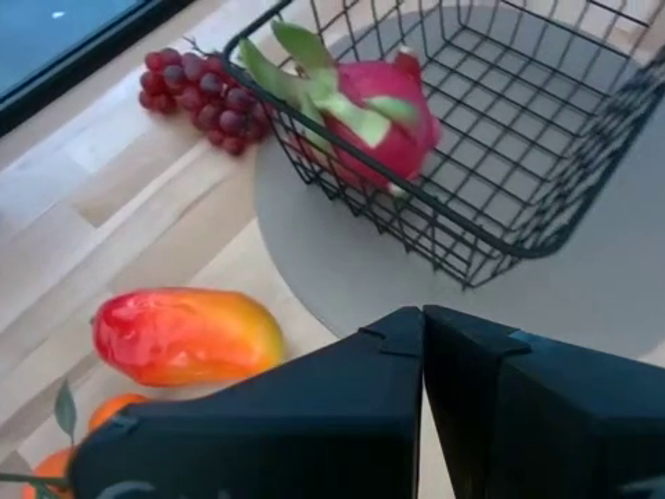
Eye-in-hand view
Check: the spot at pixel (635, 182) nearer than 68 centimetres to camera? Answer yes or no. yes
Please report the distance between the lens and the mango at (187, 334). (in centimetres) 27 centimetres
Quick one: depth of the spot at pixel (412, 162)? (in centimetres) 30 centimetres
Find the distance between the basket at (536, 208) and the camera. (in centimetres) 35 centimetres
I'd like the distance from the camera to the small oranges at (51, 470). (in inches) 10 inches
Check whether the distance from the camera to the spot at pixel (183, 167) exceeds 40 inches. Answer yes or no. no
